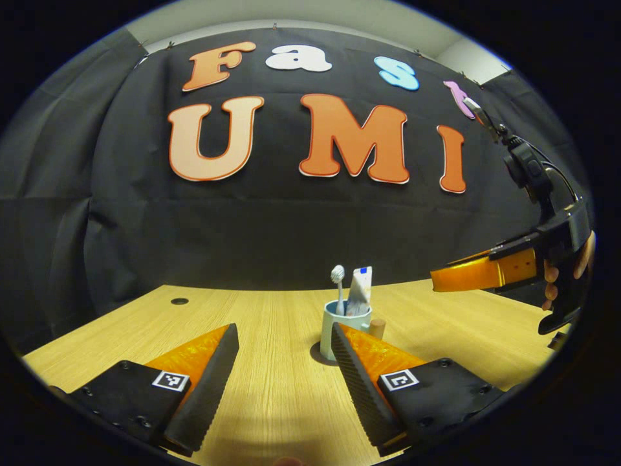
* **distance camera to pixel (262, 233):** 55 centimeters.
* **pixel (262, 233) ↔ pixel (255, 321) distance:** 27 centimeters.
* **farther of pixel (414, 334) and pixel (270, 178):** Pixel (270, 178).
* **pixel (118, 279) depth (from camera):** 41 centimeters.
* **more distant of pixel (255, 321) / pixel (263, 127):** Pixel (263, 127).
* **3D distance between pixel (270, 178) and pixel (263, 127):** 17 centimeters.
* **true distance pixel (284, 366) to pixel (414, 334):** 26 centimeters.
